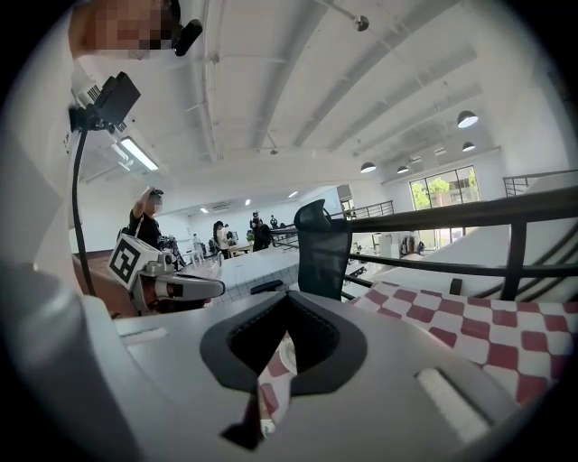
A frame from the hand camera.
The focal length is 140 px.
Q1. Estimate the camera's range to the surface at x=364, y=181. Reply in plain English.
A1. Looking through the camera, the surface at x=364, y=181 is about 16.8 ft away.

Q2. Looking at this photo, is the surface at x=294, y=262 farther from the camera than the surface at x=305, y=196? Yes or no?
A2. No.

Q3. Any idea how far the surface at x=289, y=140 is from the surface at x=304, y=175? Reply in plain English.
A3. Measured in 3D, the distance from the surface at x=289, y=140 to the surface at x=304, y=175 is 4.1 ft.

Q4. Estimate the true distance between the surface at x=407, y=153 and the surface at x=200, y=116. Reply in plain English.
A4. The straight-line distance between the surface at x=407, y=153 and the surface at x=200, y=116 is 23.0 ft.

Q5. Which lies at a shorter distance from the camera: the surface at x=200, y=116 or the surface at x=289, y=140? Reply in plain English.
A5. Of the surface at x=200, y=116 and the surface at x=289, y=140, the lower depth value goes to the surface at x=200, y=116.

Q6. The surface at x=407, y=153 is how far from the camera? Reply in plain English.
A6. The camera's distance to the surface at x=407, y=153 comes out to 13.5 ft.

